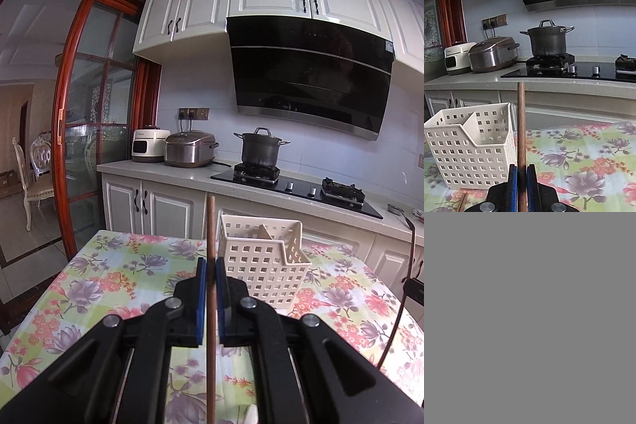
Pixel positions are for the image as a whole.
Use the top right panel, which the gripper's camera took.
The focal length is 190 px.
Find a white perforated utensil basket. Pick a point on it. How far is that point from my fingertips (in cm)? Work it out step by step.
Where the fingertips would meet: at (521, 176), depth ≈ 12.9 cm
White perforated utensil basket: at (472, 149), depth ≈ 30.4 cm
Ahead = object depth - fingertip depth = 30.4 - 12.9 = 17.5 cm
Right of the fingertips ≈ -7.9 cm
Down from the fingertips ≈ 0.4 cm
Total distance = √(ahead² + right² + down²) = √(17.5² + (-7.9)² + 0.4²) = 19.2 cm
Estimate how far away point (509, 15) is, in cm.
127.1
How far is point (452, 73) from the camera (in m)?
1.324
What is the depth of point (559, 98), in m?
0.724
